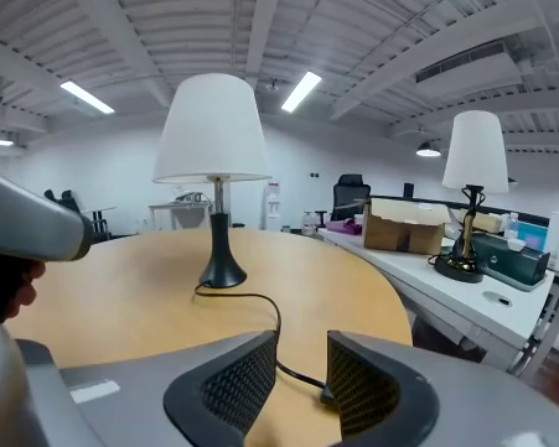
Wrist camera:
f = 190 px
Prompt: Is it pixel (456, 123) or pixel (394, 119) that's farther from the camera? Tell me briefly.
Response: I'd go with pixel (394, 119).

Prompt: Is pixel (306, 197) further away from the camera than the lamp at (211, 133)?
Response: yes

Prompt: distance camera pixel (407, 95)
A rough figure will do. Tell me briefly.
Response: 2.7 meters or so.

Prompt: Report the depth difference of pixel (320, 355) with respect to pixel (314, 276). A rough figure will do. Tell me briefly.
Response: Around -0.2 meters, I think.

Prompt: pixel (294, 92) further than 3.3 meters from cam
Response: no

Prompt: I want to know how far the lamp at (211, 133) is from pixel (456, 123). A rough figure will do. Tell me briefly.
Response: They're about 0.5 meters apart.

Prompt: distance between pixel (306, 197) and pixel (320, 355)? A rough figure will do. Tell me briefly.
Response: It's about 4.2 meters.

